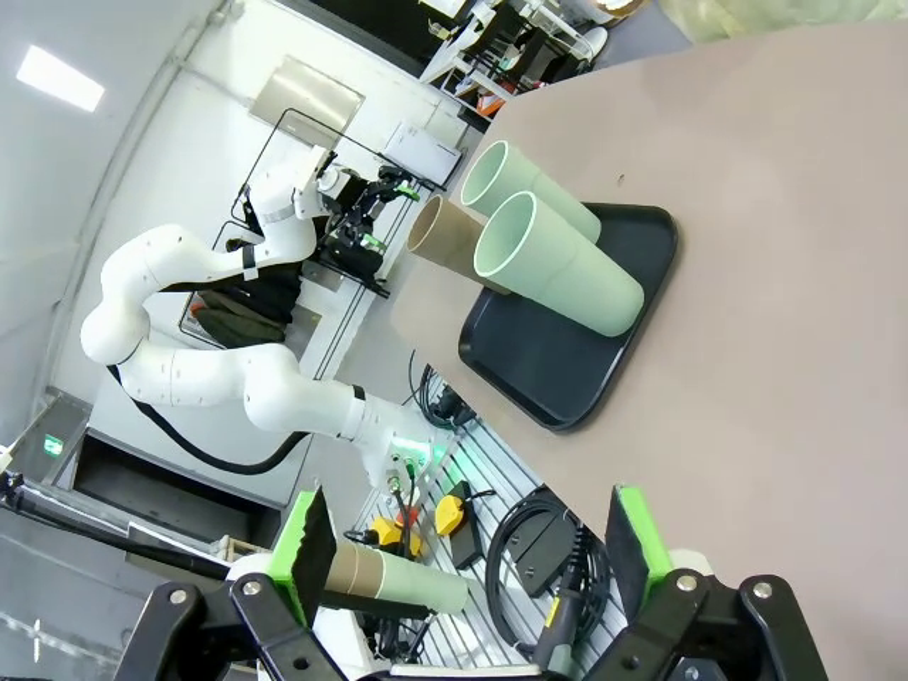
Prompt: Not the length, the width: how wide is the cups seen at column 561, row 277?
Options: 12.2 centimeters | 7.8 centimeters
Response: 7.8 centimeters

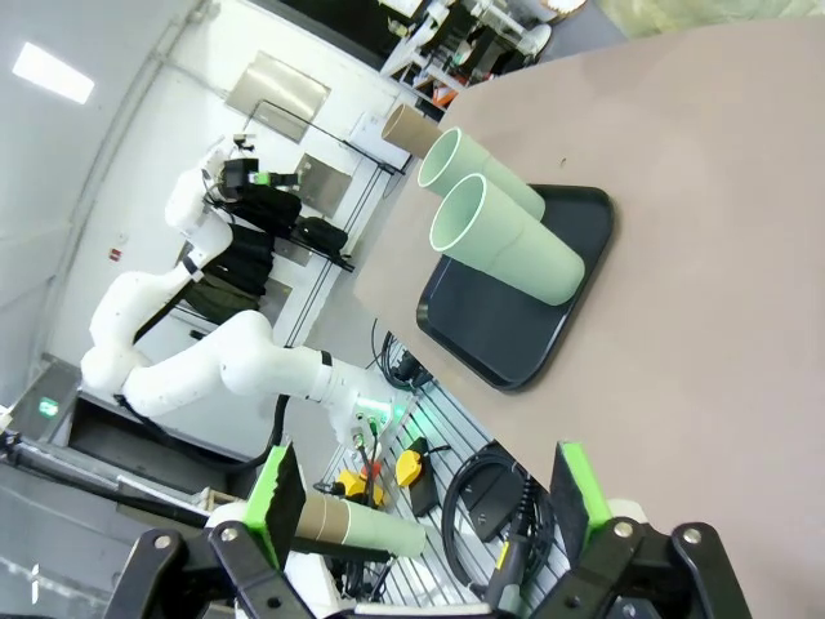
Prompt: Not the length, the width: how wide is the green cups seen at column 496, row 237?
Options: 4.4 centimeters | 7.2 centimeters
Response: 7.2 centimeters

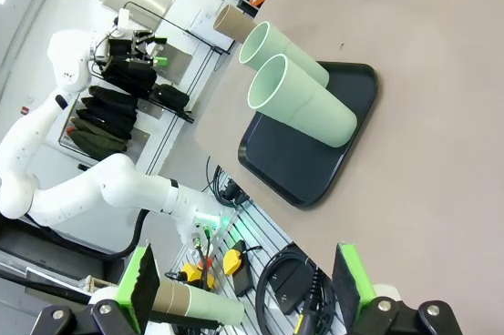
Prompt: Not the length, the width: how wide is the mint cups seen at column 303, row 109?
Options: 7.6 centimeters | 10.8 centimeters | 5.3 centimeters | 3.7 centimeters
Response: 7.6 centimeters

